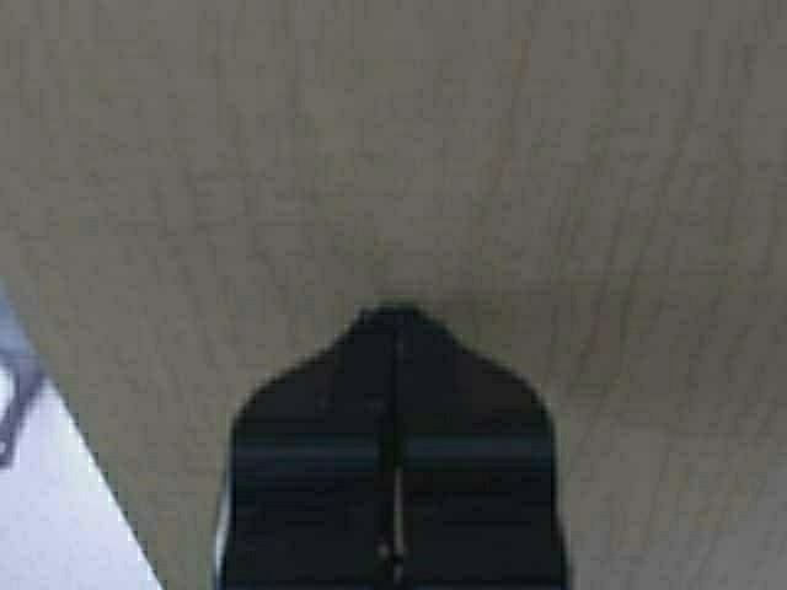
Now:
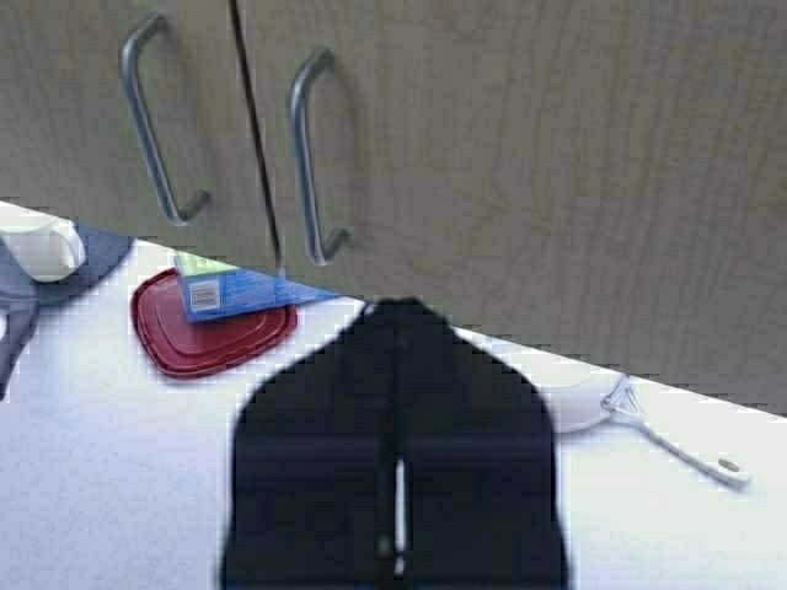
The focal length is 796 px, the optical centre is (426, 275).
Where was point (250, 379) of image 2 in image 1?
hidden
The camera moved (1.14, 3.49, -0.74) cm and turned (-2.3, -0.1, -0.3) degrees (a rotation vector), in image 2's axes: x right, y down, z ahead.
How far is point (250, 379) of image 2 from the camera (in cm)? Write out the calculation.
In image 1: hidden, so can't triangulate
Depth ≈ 68.8 cm
